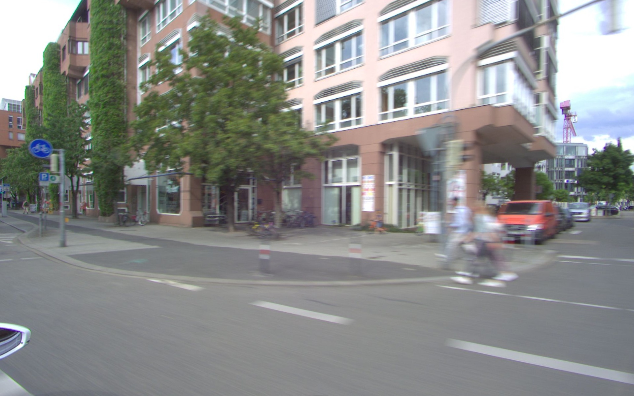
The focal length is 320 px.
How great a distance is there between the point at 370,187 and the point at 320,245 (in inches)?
276

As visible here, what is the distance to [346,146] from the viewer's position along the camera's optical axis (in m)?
20.7

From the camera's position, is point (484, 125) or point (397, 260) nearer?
point (397, 260)

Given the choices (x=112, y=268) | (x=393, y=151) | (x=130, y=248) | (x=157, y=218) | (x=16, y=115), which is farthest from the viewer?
(x=16, y=115)

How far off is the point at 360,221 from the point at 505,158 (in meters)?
12.4

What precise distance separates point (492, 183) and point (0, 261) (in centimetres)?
4024

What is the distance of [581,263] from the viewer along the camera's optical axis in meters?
9.13

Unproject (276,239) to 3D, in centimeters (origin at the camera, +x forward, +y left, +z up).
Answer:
(1486, 190, -154)

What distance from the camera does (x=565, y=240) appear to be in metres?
15.4

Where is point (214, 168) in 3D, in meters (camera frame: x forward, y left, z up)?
(15.03, 4.75, 1.59)

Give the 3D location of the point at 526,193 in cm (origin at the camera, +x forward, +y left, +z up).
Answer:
(2589, -1672, 82)

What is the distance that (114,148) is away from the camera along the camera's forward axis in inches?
775

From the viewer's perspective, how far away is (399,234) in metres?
17.1

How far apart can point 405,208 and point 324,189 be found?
229 inches

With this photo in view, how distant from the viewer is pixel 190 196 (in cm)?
1965

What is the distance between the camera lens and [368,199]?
1876 centimetres

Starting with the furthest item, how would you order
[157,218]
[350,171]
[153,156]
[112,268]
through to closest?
1. [157,218]
2. [350,171]
3. [153,156]
4. [112,268]

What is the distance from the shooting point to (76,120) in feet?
90.9

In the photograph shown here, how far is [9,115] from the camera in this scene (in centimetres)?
7692

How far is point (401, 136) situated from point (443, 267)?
1061cm

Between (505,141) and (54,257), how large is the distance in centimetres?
2046

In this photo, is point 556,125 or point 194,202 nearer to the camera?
point 194,202

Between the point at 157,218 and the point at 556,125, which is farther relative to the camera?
the point at 556,125
